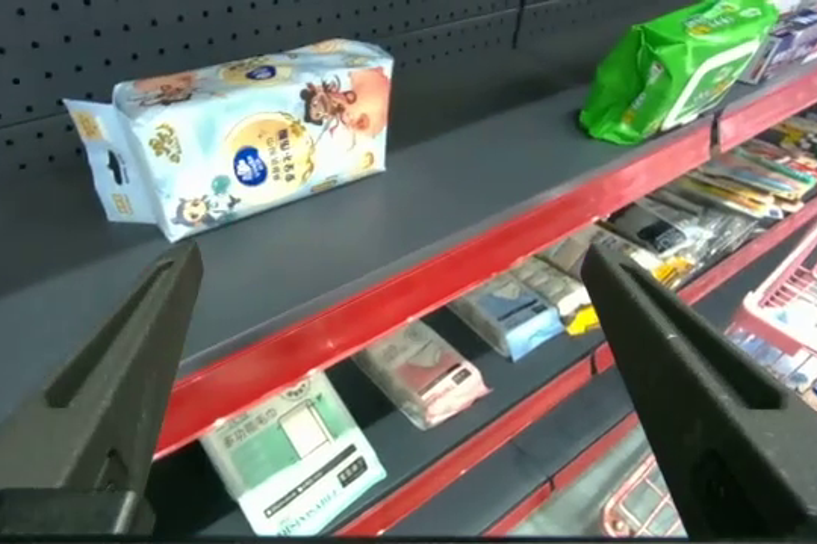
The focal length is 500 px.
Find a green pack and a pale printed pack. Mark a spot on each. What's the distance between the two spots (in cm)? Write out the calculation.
Green pack: at (669, 68), depth ≈ 45.0 cm
Pale printed pack: at (245, 136), depth ≈ 38.4 cm
Gap in the image plane ≈ 38.0 cm
Depth gap = 45.0 - 38.4 = 6.6 cm
Total distance = √(gap in the image plane² + depth gap²) = √(38.0² + 6.6²) = 38.6 cm
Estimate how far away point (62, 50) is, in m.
0.46
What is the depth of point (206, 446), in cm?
62.9
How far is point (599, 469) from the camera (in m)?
1.21
